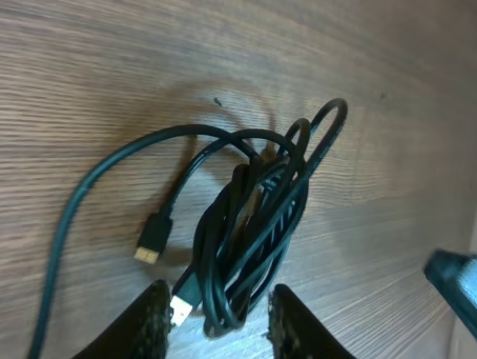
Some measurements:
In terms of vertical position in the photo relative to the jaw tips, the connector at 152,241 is further up.
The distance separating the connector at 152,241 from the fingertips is 0.109 m.
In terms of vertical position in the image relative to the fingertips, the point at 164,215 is further up.
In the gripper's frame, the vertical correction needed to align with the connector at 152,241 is 0.046 m down.
